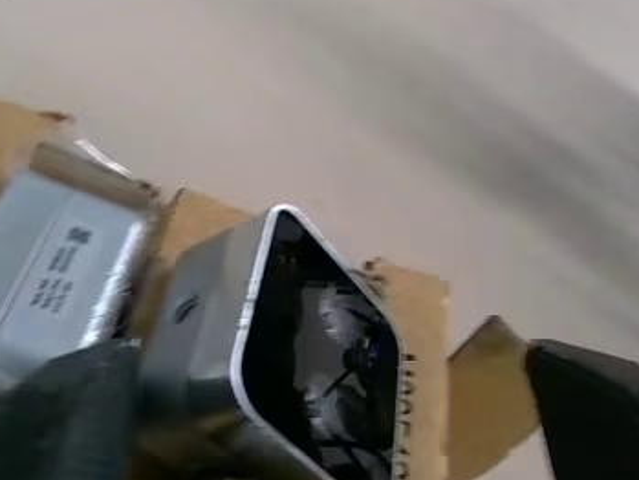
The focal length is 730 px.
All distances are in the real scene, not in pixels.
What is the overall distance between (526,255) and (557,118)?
101 millimetres

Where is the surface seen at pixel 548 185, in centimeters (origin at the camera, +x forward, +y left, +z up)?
(27.9, -8.5, 2.0)

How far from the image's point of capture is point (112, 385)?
8.9 centimetres

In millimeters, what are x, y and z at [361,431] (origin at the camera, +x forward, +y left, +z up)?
(112, -7, -30)

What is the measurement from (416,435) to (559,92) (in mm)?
245

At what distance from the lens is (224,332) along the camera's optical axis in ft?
0.334

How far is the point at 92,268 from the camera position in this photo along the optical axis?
0.117m

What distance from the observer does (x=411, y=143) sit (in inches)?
10.20

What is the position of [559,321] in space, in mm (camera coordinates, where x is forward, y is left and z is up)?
(227, -73, -25)

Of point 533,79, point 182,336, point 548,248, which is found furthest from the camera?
point 533,79

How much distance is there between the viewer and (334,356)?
0.384 feet

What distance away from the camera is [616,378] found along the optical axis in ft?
0.282

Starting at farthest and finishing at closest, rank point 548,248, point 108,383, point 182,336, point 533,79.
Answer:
point 533,79 → point 548,248 → point 182,336 → point 108,383

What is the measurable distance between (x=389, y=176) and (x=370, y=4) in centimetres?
11.2

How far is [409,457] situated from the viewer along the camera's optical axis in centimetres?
12.8

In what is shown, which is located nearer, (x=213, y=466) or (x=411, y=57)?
(x=213, y=466)

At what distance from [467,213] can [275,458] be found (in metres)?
0.160

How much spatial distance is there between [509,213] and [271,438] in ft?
0.583

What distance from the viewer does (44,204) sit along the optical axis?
123 mm

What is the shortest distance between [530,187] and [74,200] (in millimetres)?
189

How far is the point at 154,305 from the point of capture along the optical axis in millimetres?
128

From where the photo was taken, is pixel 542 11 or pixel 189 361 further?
pixel 542 11

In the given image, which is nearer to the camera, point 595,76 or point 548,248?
point 548,248
